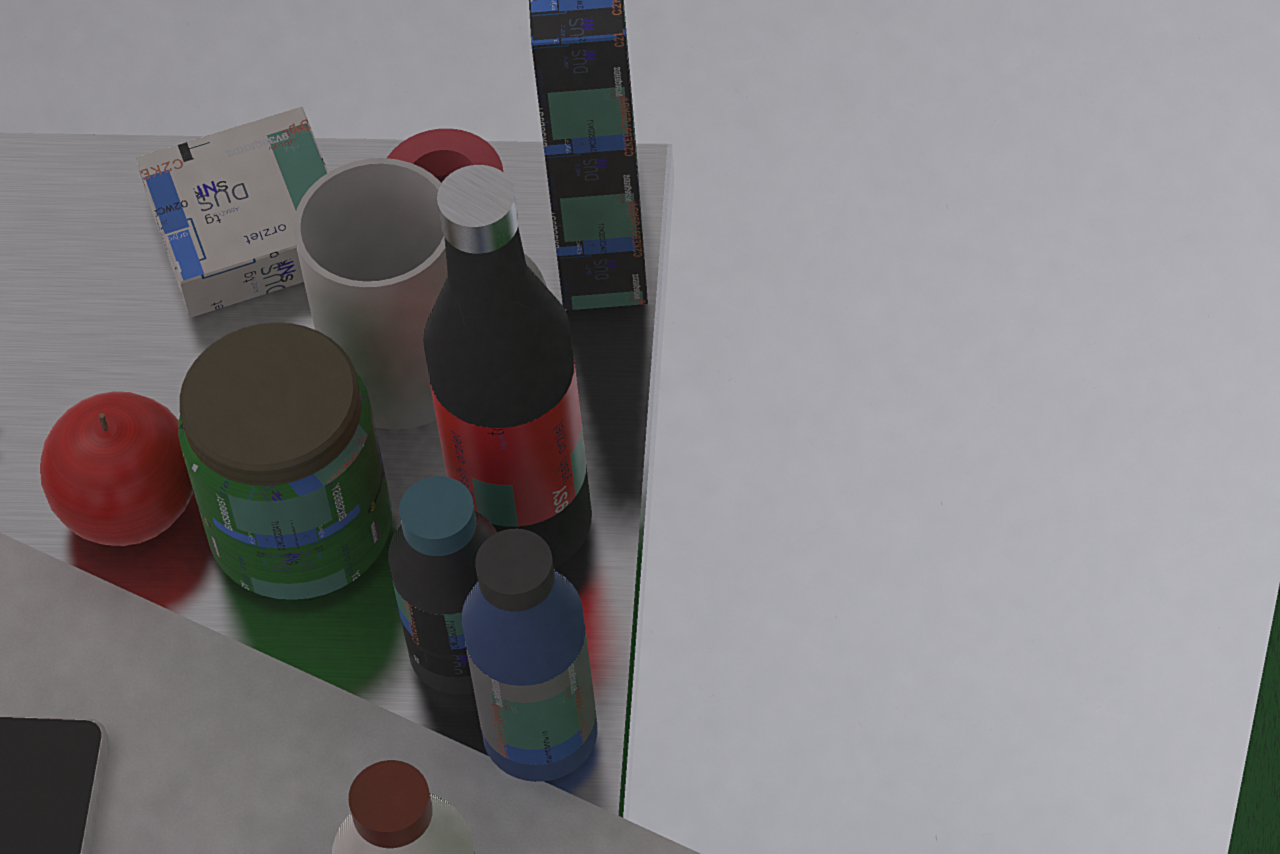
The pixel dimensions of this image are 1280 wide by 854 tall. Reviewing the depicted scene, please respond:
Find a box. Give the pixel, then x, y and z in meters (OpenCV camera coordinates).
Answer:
(233, 207), at (-0.186, -0.101, 1.605)

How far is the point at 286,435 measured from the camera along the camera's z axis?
1.440 m

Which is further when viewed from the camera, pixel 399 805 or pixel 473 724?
pixel 473 724

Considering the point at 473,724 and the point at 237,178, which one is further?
the point at 237,178

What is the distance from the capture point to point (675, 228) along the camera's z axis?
2711 mm

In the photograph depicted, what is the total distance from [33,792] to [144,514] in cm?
12.8

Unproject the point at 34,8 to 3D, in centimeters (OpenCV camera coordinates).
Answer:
(-49.6, -34.3, 287.0)

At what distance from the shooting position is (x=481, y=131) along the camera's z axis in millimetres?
2774

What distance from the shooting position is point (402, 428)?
156.5cm

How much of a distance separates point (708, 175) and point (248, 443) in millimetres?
1332

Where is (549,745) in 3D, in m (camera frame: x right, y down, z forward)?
(-0.037, 0.131, 1.437)

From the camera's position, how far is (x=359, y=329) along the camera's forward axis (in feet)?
4.931

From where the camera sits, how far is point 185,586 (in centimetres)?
152.5

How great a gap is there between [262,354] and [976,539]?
1.154 m

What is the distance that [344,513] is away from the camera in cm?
147.4

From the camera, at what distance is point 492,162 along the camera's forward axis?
1623mm

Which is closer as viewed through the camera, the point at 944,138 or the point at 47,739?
the point at 47,739

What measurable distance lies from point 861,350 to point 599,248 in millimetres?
1095
